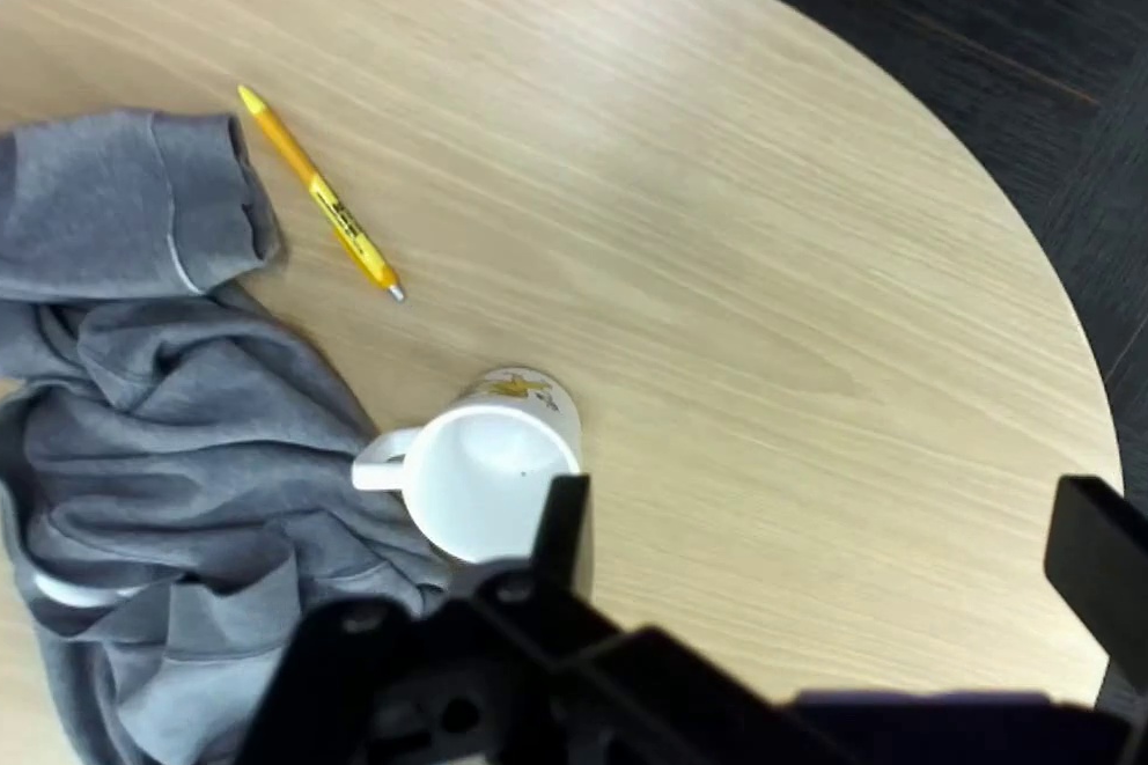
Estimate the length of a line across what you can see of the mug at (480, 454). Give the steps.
True span ≈ 11.3 cm
Edge pixels: (422, 533), (542, 373)
Span in the image = √((542 − 422)² + (533 − 373)²) = 200 px
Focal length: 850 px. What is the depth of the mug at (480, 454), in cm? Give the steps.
Depth = focal length × true span / span in the image = 850 × 11.3 / 200 = 48.0 cm
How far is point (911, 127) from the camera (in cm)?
46.7
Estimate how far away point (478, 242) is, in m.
0.492
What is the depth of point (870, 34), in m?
1.151
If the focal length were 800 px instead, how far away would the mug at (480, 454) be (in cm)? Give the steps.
Depth = focal length × true span / span in the image = 800 × 11.3 / 200 = 45.2 cm
